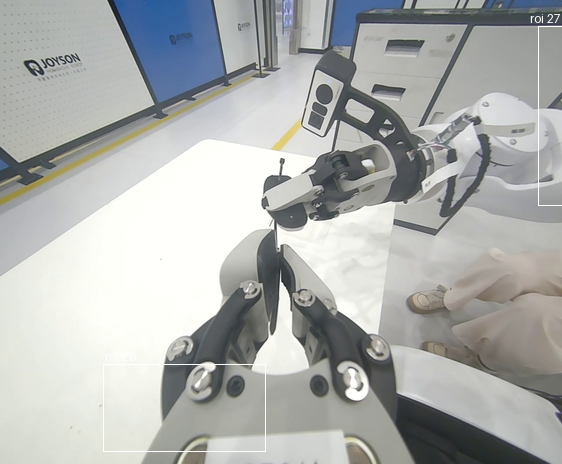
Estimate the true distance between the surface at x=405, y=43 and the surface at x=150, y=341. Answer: around 1102 mm
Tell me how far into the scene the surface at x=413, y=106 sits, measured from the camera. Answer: around 767 mm
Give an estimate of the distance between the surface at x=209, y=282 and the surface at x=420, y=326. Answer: around 973 mm
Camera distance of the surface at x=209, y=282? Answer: around 311 mm
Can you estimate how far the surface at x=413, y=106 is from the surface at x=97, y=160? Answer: around 2157 mm
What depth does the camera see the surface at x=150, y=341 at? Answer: around 261 mm
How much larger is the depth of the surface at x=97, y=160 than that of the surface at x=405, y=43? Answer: around 913 mm
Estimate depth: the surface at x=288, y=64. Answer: around 2981 mm
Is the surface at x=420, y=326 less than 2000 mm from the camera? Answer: yep
